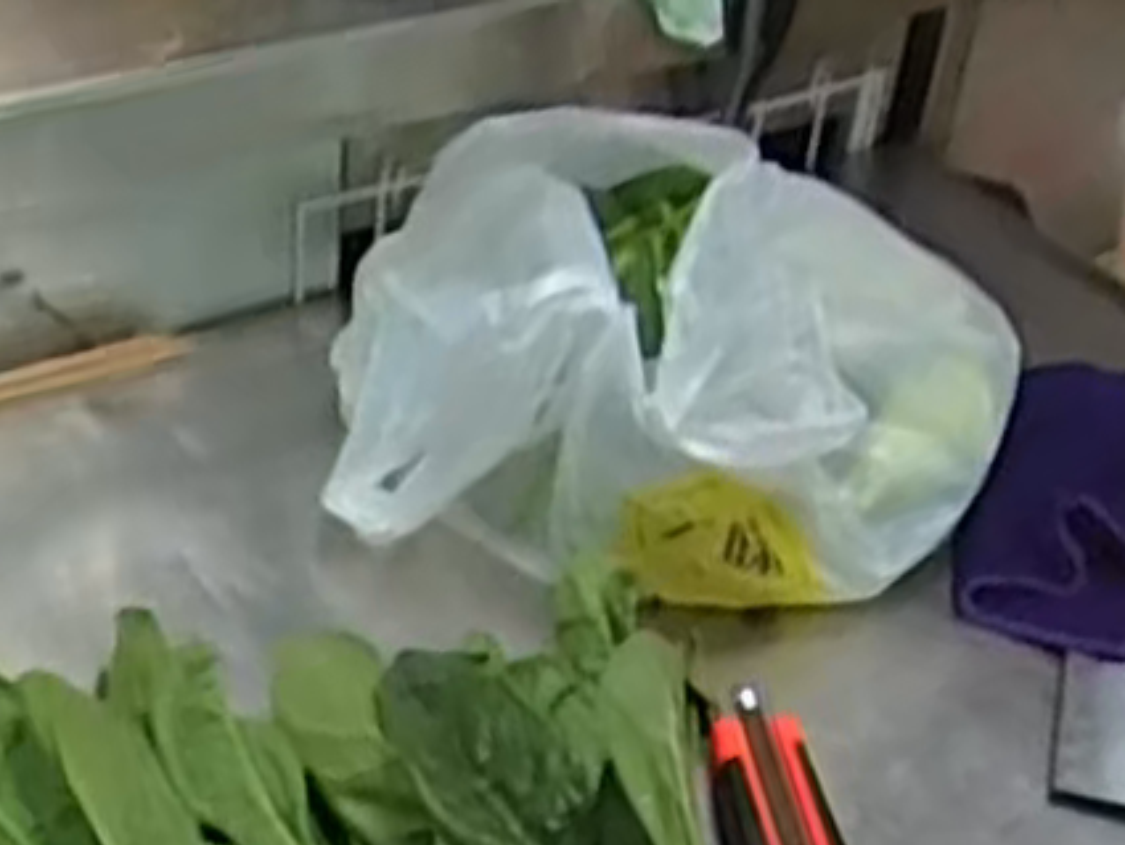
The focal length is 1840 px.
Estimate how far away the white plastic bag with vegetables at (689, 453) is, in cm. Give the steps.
Endpoints: (330, 358), (1021, 358)
Actual span: about 25.6 cm
Span in pixels = 1021 - 330 = 691 px
Depth = focal length * actual span / span in pixels = 1840 * 25.6 / 691 = 68.2 cm
